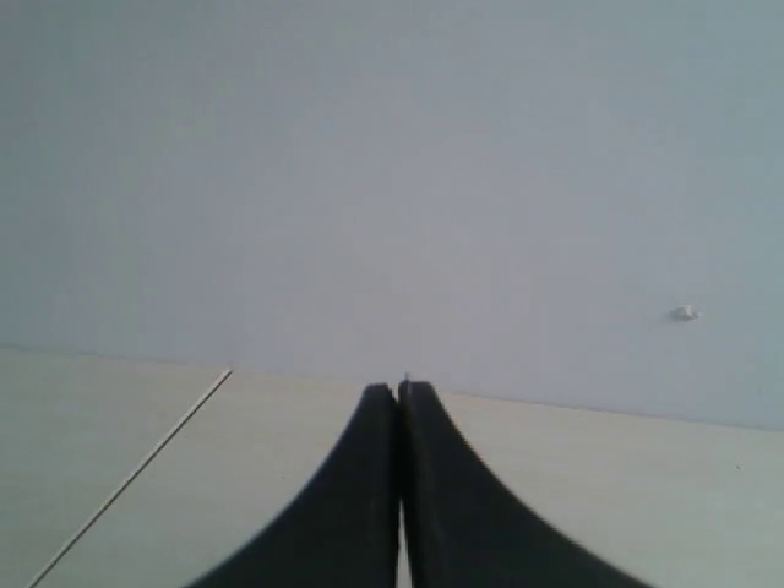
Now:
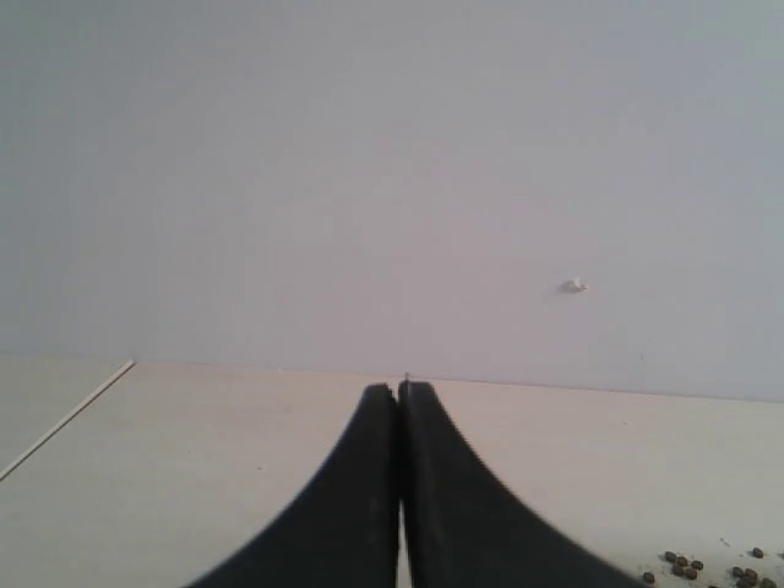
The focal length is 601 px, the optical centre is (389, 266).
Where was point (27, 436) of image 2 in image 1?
[135, 451]
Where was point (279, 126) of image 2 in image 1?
[368, 148]
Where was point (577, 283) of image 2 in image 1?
[688, 311]
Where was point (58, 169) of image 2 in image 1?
[158, 190]
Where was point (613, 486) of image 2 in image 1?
[723, 545]
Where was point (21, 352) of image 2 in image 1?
[128, 357]
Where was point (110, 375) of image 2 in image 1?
[209, 384]
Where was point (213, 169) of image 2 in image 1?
[303, 190]
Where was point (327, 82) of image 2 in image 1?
[417, 103]
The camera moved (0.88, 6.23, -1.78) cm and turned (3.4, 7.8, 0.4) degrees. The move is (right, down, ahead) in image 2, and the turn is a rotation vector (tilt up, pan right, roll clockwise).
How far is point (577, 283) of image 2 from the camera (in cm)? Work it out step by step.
Same point in image 1: (688, 311)
Lens distortion: small
Without the rotation = (688, 311) rotated by (-3.4, -7.8, -0.4) degrees = (594, 342)
Parallax in y = 342 - 283 = 59 px
Pixels from centre = 342 - 266 = 76 px
Depth = (focal length * move down - pixels from centre * move ahead) / parallax = (601 * 6.23 - 76 * (-1.78)) / 59 = (3744.23 - (-135.28)) / 59 = 3879.51 / 59 = 65.8 cm
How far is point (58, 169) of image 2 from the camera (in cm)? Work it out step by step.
Same point in image 1: (158, 190)
Lens distortion: small
Without the rotation = (158, 190) rotated by (-3.4, -7.8, -0.4) degrees = (60, 224)
Parallax in y = 224 - 169 = 55 px
Pixels from centre = 224 - 266 = -42 px
Depth = (focal length * move down - pixels from centre * move ahead) / parallax = (601 * 6.23 - (-42) * (-1.78)) / 55 = (3744.23 - 74.76) / 55 = 3669.47 / 55 = 66.7 cm
